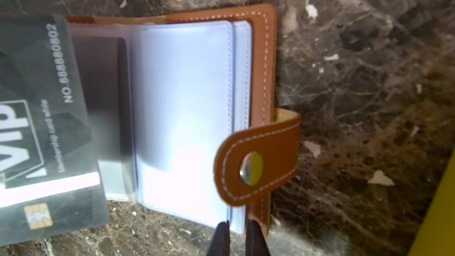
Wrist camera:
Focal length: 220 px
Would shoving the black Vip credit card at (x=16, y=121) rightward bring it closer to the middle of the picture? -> yes
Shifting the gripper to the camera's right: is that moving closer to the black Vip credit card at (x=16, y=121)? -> no
